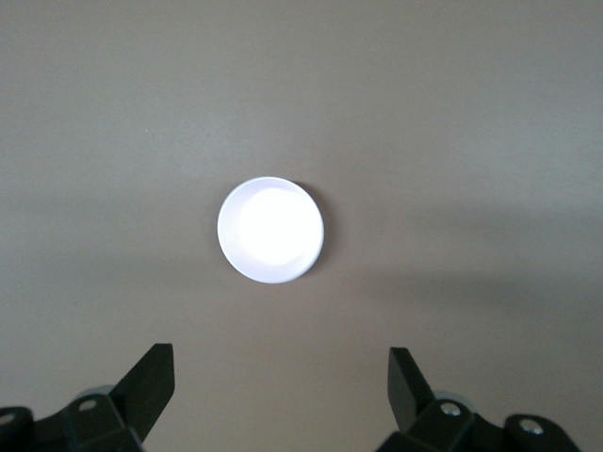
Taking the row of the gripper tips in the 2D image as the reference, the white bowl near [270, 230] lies above it.
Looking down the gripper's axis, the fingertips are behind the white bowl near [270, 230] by 11 inches.
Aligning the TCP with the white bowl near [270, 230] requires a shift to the left.
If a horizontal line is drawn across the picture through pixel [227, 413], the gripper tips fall above it.
